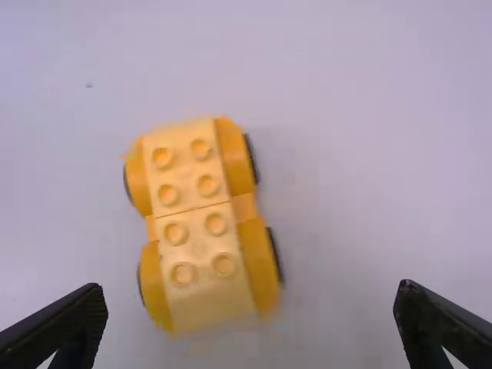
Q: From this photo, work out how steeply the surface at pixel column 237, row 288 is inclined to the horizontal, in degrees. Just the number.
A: 20
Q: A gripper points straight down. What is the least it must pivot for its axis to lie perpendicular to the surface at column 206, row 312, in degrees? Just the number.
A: 42
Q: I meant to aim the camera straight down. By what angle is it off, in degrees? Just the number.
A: 15
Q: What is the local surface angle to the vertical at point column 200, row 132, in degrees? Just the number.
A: 76
